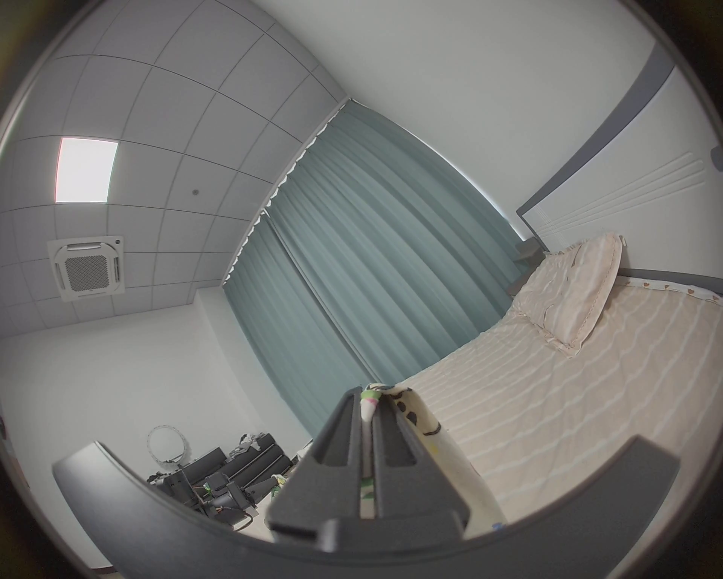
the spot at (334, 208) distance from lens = 183cm
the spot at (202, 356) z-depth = 233cm
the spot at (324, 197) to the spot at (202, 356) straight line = 281cm
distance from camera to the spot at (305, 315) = 212cm
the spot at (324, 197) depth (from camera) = 187cm
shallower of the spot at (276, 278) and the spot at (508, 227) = the spot at (508, 227)
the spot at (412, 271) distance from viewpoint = 157cm
